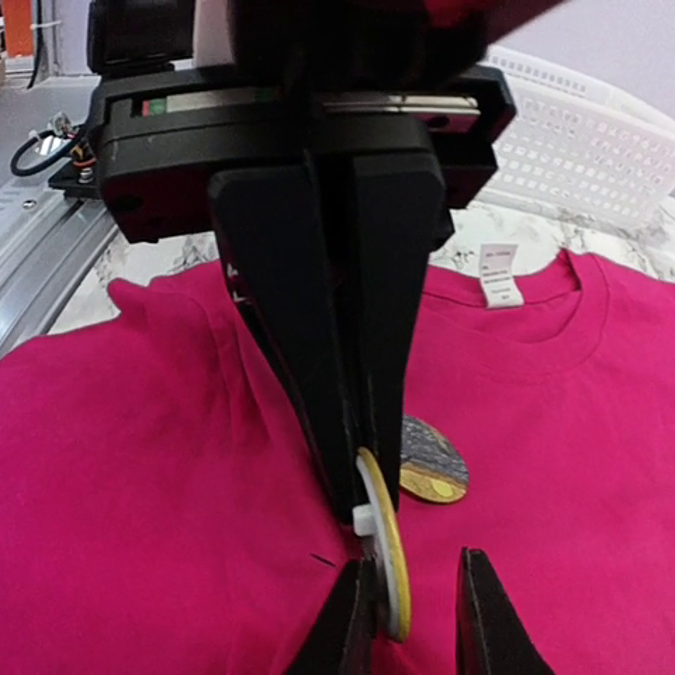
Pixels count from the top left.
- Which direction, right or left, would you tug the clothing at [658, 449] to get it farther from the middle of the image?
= right
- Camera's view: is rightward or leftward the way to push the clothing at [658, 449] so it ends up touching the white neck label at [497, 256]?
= leftward
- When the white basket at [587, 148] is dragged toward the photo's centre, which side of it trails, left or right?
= right
